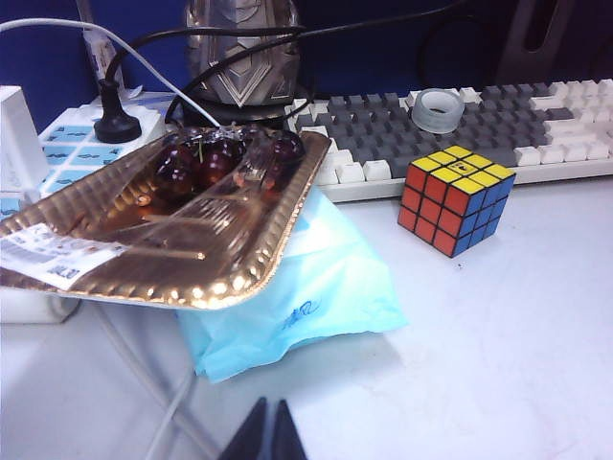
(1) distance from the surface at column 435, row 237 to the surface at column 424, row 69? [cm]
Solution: 32.0
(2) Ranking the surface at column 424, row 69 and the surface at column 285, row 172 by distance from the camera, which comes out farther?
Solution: surface at column 424, row 69
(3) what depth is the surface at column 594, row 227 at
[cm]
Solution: 36.1
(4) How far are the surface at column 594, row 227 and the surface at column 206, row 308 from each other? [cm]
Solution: 33.9
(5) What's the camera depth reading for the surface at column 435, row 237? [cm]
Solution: 33.1
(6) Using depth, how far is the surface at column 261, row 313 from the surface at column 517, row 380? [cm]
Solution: 14.8
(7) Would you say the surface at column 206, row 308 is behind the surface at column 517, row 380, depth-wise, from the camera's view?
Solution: No
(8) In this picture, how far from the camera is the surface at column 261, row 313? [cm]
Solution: 21.6
